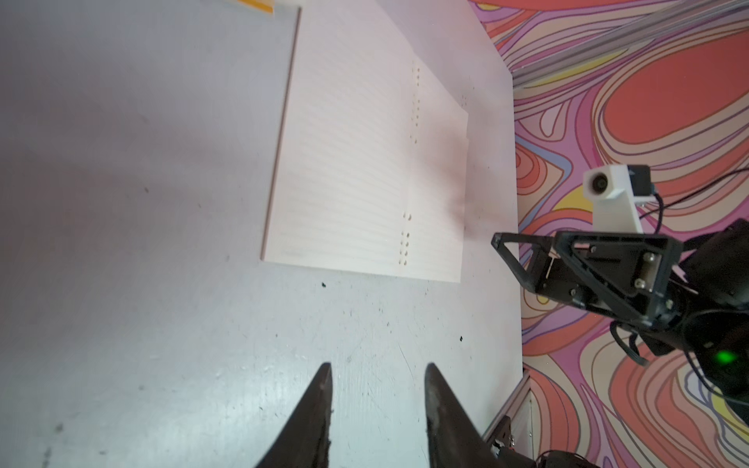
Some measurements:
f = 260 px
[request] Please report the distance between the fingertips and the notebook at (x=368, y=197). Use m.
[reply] 0.169 m
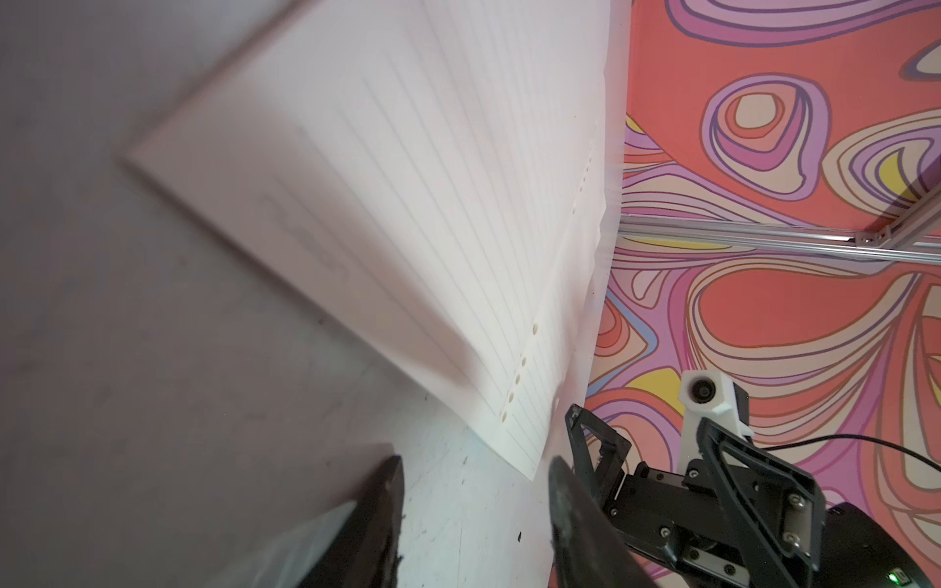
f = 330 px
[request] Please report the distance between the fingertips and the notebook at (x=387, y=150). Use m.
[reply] 0.084 m
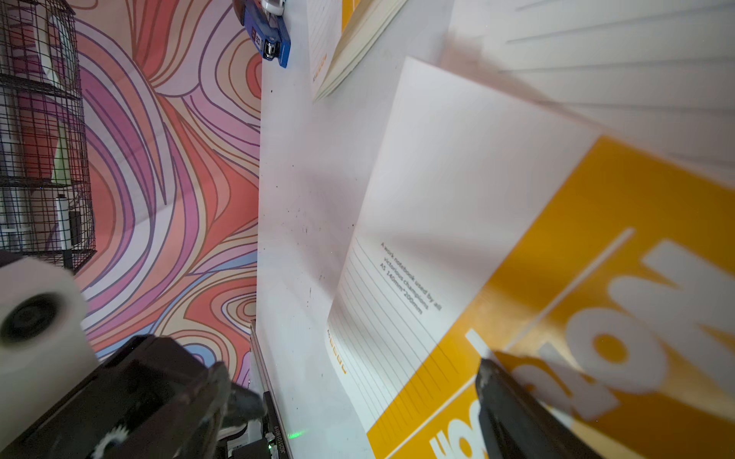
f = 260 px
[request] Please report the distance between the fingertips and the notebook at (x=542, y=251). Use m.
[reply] 0.075 m
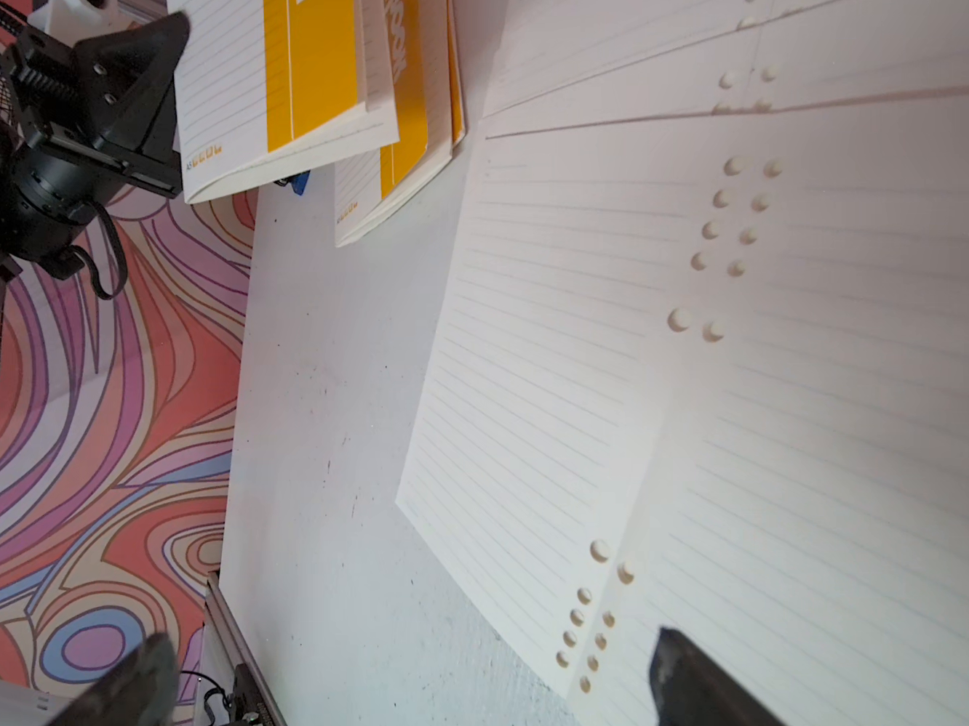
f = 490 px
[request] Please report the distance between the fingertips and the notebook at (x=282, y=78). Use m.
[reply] 0.252 m
